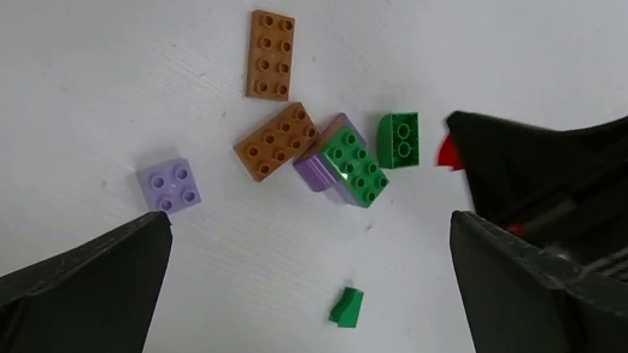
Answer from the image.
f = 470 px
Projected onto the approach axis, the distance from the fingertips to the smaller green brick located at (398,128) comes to 20.0 centimetres.
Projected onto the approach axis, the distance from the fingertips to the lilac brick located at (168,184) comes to 10.5 centimetres.
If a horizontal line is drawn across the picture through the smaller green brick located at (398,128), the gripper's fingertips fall below it.
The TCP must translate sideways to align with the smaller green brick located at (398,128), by 6.9 centimetres right.
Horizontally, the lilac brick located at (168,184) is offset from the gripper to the left.
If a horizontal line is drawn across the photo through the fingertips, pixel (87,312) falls below it.
